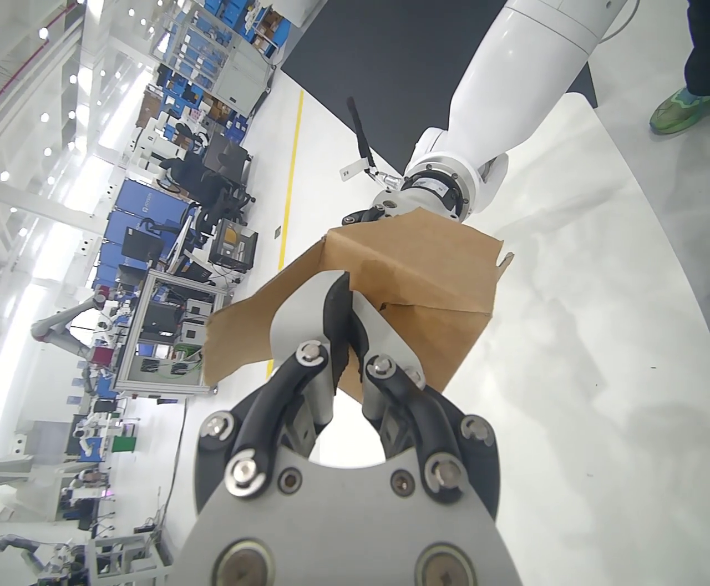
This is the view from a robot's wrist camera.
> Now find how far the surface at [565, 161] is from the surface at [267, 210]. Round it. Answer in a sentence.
A straight line from the surface at [267, 210] to the surface at [565, 161] would be 3.1 m long.
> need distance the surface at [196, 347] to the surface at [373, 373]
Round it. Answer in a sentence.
distance from the surface at [196, 347] to the surface at [373, 373] is roughly 3.2 m
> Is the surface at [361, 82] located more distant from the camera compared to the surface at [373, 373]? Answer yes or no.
yes
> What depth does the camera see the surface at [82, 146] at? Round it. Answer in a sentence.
The distance between the lens and the surface at [82, 146] is 5.5 m.
